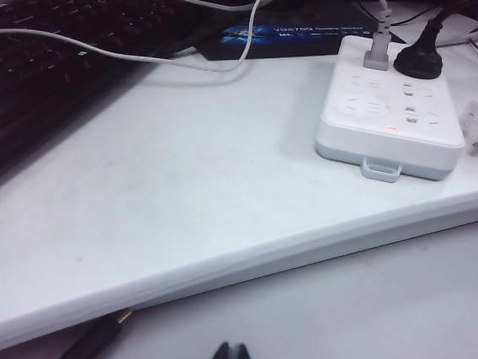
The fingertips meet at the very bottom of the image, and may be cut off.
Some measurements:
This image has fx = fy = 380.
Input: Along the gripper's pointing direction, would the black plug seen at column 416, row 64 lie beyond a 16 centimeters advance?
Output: Yes.
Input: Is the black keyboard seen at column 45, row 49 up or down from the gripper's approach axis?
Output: Up.
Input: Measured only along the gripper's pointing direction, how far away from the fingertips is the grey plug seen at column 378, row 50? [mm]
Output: 261 millimeters.
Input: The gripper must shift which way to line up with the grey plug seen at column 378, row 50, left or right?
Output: Right.
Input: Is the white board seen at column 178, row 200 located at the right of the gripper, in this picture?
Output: No.
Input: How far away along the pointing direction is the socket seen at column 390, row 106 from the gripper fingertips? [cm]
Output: 19.1 centimeters.
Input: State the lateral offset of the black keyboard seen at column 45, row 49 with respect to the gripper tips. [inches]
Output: Left by 5.9 inches.
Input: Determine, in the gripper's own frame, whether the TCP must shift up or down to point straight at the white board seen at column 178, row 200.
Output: Down.
